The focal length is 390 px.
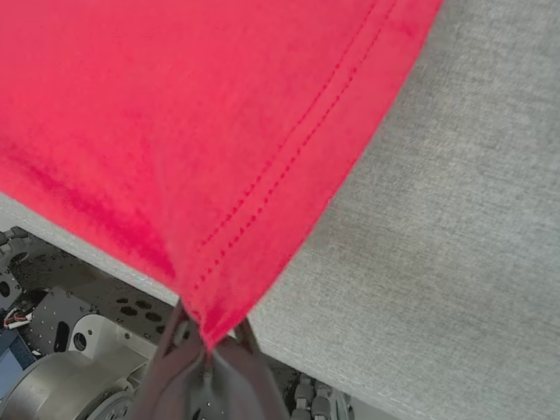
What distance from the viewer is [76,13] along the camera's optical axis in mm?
154

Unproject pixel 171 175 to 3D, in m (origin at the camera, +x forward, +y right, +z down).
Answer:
(0.140, -0.040, -0.013)

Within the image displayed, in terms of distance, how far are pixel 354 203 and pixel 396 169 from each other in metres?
0.020

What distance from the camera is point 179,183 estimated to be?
0.452ft

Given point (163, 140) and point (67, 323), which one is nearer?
point (163, 140)

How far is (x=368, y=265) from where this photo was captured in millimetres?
170

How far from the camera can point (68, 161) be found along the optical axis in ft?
0.508

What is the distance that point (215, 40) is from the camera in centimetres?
14.1

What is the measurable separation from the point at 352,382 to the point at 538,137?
11.6 cm

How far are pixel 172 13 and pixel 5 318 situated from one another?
586 millimetres

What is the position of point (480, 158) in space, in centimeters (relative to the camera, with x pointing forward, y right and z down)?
(15.6, 7.0, -1.7)

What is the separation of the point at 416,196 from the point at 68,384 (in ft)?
1.352

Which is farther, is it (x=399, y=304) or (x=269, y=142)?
(x=399, y=304)

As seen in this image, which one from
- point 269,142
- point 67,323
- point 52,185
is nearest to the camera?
point 269,142

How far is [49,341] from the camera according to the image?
0.511m

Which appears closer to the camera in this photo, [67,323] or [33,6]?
[33,6]

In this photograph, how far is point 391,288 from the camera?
16.8 cm

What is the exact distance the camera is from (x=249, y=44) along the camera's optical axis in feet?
0.450

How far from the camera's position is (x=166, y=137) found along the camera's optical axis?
0.470ft

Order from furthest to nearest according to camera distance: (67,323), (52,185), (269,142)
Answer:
(67,323), (52,185), (269,142)

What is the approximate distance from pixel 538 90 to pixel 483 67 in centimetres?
1.9

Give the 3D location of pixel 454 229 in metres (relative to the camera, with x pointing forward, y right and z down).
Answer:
(0.160, 0.064, 0.008)

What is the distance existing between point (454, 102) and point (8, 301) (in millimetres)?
600
